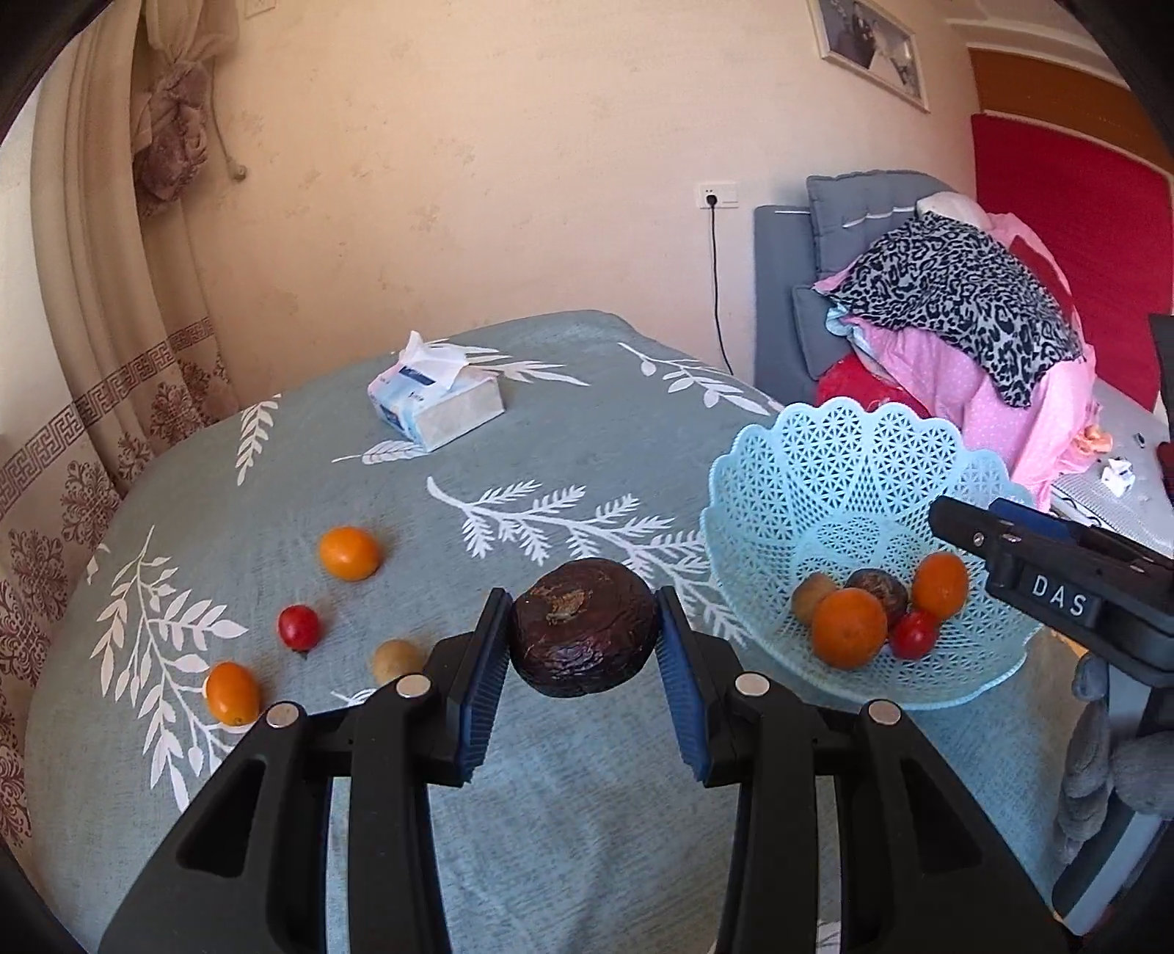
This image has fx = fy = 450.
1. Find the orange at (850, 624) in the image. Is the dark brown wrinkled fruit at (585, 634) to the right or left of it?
Left.
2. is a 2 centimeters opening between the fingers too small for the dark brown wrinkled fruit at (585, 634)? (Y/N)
Y.
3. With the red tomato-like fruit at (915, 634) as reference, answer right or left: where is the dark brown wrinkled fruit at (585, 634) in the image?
Left.
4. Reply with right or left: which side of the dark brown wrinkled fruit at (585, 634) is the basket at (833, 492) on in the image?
Right.
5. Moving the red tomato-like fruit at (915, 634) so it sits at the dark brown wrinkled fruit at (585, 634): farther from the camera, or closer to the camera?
Closer.
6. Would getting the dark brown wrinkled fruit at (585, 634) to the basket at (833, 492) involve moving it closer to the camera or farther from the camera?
Farther.
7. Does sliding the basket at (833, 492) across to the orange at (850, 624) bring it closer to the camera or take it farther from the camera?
Closer.
